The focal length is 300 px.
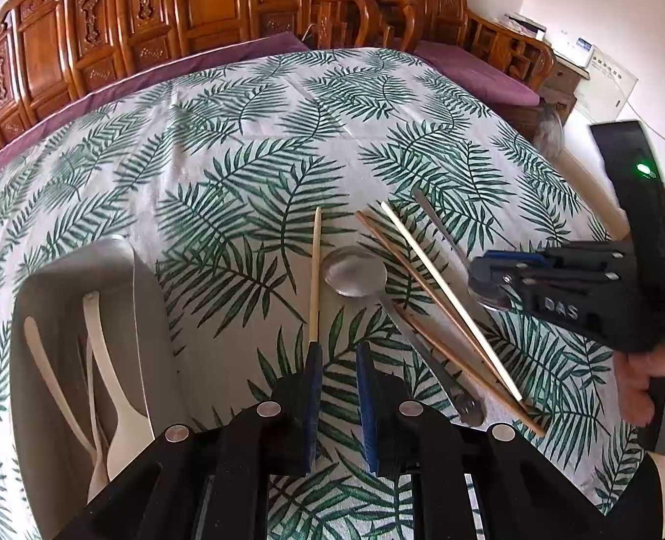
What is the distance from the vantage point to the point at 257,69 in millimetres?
424

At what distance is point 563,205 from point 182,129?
0.492 metres

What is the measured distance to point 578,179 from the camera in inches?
47.88

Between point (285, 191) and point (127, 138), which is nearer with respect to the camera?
point (285, 191)

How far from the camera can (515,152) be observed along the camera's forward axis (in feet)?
1.135

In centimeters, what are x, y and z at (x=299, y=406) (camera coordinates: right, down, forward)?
(-1.0, 4.1, 8.3)

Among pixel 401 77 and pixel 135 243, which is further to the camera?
pixel 401 77

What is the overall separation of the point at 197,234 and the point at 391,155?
210mm

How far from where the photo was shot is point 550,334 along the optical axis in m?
0.201

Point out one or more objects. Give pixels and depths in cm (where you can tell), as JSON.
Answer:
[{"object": "grey tray", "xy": [48, 286]}, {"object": "metal spoon", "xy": [355, 274], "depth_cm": 21.5}, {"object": "pale chopstick", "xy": [314, 277], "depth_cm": 21.3}]

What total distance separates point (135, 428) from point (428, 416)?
16.6 cm

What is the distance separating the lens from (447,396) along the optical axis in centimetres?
17.4

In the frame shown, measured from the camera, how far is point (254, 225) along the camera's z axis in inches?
9.34

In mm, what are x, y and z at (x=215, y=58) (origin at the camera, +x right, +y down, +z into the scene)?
(-378, -675, 731)

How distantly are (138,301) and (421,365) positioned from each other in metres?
0.178

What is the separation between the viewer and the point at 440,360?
18.8cm

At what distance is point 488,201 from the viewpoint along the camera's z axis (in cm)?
27.9

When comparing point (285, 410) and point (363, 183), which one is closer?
point (285, 410)
